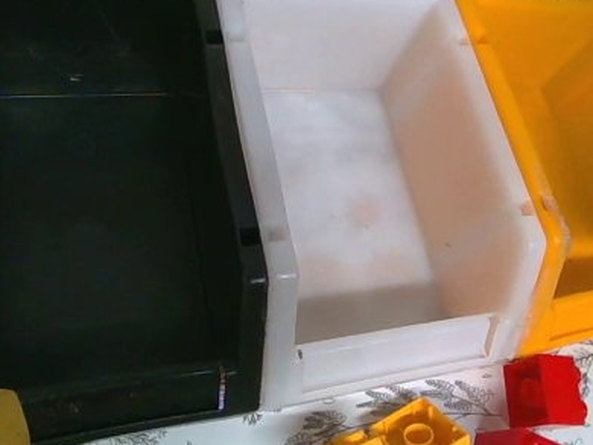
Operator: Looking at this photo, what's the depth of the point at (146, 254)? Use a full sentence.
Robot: The camera sees the point at (146, 254) at a depth of 27.9 centimetres.
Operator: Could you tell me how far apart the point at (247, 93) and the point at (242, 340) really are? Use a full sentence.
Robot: The estimated distance from the point at (242, 340) to the point at (247, 93) is 9.7 centimetres.
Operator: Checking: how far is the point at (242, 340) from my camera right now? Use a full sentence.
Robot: The point at (242, 340) appears at a camera distance of 22.0 centimetres.
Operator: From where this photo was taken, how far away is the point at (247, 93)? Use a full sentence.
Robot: The image puts the point at (247, 93) at a depth of 23.7 centimetres.
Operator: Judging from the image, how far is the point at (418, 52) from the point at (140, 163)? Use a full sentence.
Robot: From the point at (418, 52) to the point at (140, 163) it is 15.6 centimetres.
